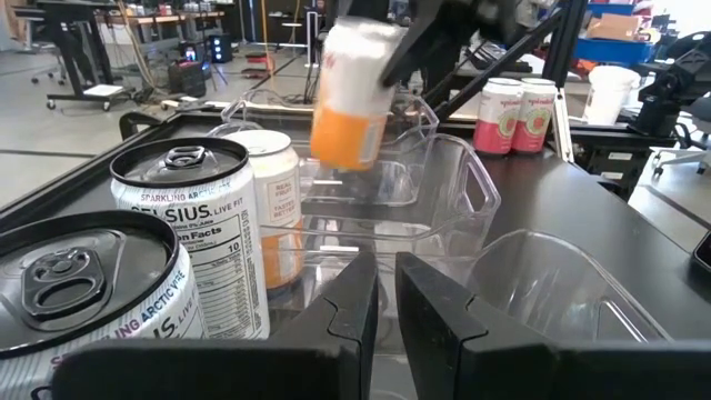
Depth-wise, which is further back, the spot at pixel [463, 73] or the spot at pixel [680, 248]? The spot at pixel [463, 73]
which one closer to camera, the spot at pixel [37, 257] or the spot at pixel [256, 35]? The spot at pixel [37, 257]
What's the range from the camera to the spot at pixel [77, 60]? 3.073 m
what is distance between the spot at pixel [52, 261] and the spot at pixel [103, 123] 3.433 m
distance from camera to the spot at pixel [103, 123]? 2.845 m
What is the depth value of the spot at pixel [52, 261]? 0.098 m
